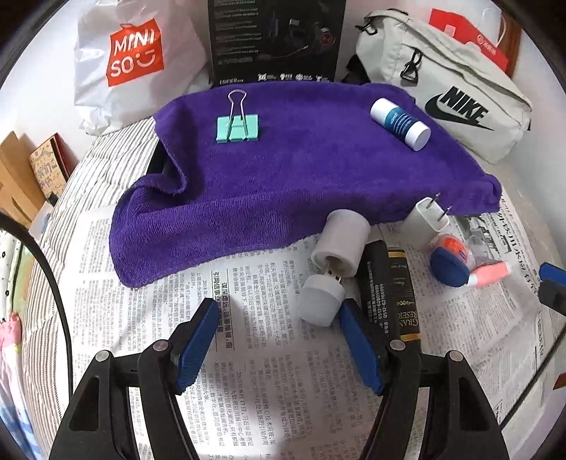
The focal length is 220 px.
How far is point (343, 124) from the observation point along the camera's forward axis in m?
0.22

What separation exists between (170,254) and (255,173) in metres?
0.09

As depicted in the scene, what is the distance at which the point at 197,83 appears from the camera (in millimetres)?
261

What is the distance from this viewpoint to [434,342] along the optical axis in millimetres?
107

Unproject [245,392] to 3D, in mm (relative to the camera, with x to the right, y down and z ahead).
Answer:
(-18, 78, 96)

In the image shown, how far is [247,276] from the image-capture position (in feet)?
0.43

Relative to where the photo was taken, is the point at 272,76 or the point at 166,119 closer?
the point at 166,119

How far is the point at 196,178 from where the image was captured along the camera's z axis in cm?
16.7

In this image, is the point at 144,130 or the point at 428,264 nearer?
the point at 428,264

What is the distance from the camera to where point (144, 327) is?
11.1cm

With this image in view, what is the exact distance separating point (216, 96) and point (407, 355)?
29.6cm

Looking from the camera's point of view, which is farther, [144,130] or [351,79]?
[351,79]

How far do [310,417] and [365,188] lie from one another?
0.445 feet

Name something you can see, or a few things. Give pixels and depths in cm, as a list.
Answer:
- newspaper (247,372): 10.2 cm

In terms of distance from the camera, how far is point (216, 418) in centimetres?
8.6

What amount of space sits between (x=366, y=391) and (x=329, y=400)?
0.02 metres

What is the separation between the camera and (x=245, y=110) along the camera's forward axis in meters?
0.23

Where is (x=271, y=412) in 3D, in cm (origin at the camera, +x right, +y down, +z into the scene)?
(-0.4, 8.8, 9.0)
